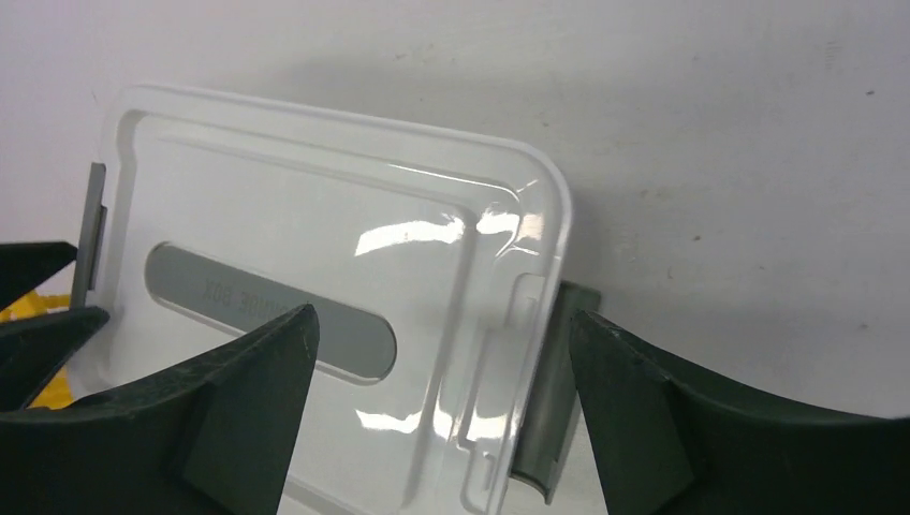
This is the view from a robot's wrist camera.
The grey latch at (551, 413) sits 4.2 inches from the gripper's fingertips.
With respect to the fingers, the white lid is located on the left.
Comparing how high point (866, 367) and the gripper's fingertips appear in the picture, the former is lower.
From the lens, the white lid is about 8.4 inches away.
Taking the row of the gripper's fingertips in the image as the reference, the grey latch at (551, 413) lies below it.
